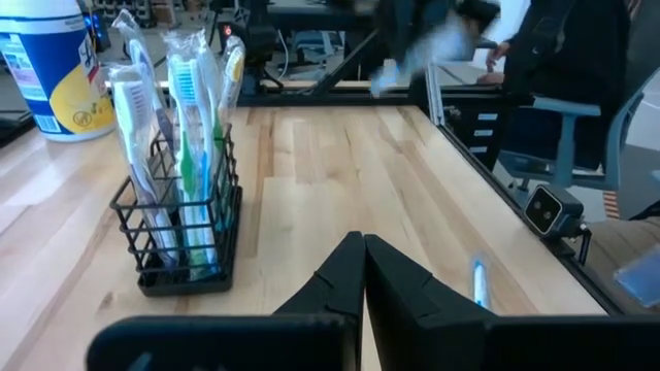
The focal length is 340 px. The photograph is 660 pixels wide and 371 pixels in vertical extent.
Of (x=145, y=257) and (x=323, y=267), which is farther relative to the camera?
(x=145, y=257)

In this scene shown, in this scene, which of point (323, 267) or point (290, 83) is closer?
point (323, 267)

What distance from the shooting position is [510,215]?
0.427 meters

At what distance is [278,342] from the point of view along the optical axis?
0.116ft

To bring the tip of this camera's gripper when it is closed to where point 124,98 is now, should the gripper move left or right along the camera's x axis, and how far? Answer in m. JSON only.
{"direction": "left", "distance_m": 0.132}

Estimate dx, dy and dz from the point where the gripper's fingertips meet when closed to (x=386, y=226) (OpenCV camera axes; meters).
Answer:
(0.054, 0.026, 0.292)

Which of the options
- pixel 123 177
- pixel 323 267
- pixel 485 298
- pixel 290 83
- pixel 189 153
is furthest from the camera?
pixel 290 83

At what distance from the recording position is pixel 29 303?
11.54 inches

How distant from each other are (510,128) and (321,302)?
921 mm

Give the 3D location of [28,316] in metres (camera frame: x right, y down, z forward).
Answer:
(-0.260, 0.109, 0.282)

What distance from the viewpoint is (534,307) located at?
1.029 ft

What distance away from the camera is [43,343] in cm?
26.3

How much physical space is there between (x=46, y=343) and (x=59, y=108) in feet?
1.294

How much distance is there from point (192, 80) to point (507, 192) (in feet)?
1.391

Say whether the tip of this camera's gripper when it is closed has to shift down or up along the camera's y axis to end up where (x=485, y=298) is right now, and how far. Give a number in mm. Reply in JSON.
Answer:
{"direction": "down", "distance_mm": 85}

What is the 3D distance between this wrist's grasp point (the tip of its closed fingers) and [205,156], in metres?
0.186

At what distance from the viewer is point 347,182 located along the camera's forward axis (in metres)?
0.476

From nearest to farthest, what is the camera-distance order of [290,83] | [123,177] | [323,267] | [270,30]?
[323,267] → [123,177] → [270,30] → [290,83]

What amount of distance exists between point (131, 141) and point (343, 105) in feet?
1.825

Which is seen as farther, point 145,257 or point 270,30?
point 270,30

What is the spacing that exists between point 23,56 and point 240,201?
374 millimetres

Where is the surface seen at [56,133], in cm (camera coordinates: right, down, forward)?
(-43.9, -8.8, 52.4)

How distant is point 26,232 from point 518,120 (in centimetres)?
95.5

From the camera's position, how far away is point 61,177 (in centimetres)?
45.7

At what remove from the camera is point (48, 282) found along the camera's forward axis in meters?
0.312

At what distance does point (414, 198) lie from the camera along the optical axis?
0.450 m

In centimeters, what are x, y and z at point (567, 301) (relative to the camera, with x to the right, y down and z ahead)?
(22.8, 10.9, 32.1)
